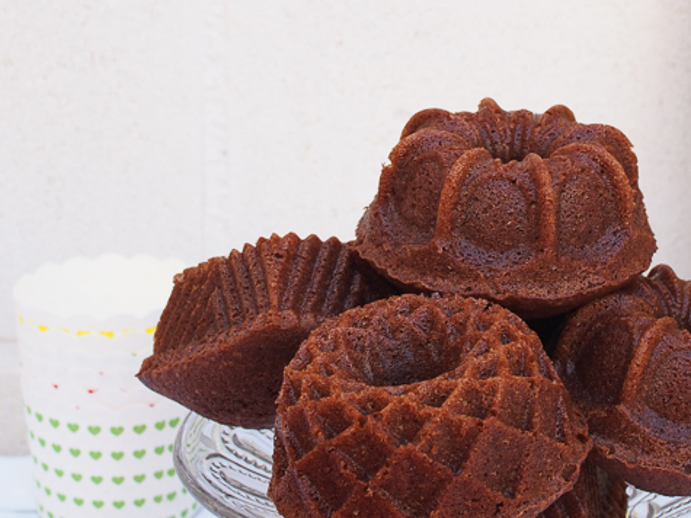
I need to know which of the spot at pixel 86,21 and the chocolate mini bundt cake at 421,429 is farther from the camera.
Probably the spot at pixel 86,21.
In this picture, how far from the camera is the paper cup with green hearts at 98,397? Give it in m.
I'd estimate 0.723 m.
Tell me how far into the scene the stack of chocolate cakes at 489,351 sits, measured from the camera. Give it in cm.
It's about 54.8 cm away.
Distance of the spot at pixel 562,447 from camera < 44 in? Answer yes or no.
yes
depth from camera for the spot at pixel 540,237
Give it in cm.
Around 59.7 cm.
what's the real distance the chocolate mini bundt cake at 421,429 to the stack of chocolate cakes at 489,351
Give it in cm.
Straight line: 3.3 cm.
